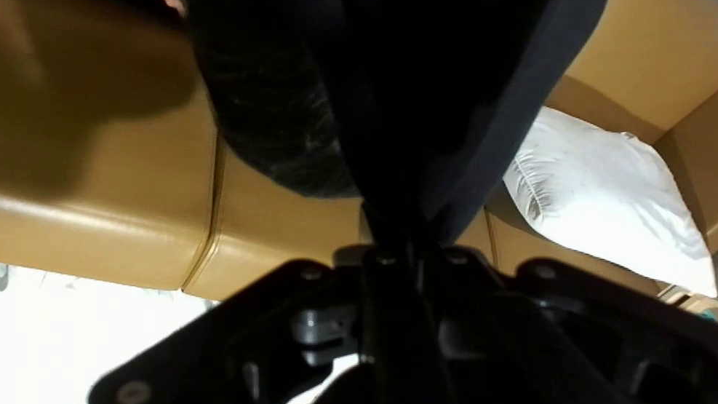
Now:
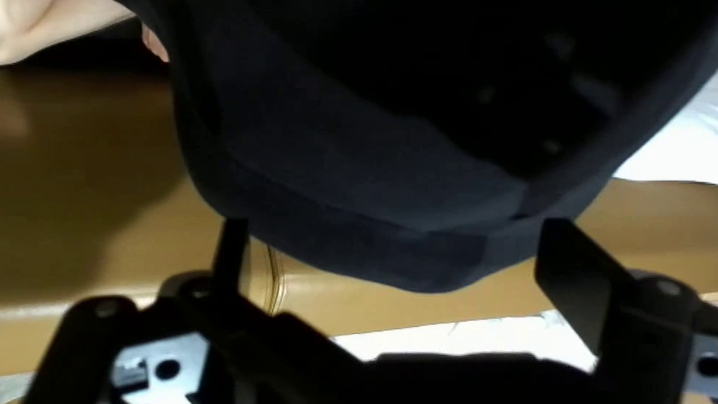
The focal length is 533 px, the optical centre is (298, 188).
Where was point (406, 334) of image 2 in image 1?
hidden
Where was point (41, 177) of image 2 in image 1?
[16, 75]
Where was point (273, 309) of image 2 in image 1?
[201, 263]
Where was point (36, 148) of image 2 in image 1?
[20, 46]
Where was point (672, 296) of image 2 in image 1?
on the gripper
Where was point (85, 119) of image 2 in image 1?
[75, 35]
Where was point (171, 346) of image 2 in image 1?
moved
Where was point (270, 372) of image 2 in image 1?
on the gripper
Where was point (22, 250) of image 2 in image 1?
out of view
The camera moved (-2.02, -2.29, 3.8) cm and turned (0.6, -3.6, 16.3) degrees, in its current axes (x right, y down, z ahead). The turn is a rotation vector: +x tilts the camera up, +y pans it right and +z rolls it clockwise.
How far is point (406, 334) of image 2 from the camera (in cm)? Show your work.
Match in image 1: hidden, so can't triangulate
Estimated depth ≈ 120.5 cm
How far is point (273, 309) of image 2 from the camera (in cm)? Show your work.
Match in image 1: (201, 263)
Lens distortion: small
With the camera's turn undone = (201, 263) rotated by (-0.6, 3.6, -16.3) degrees = (260, 287)
Disparity in y = 287 − 309 = -22 px
Pixels from centre = 287 − 188 = 99 px
Depth = (focal length × move down − pixels from centre × move ahead) ÷ disparity = (533 × (-2.29) − 99 × 3.8) ÷ (-22) = (-1220.57 − 376.2) ÷ (-22) = -1596.77 ÷ (-22) = 72.6 cm
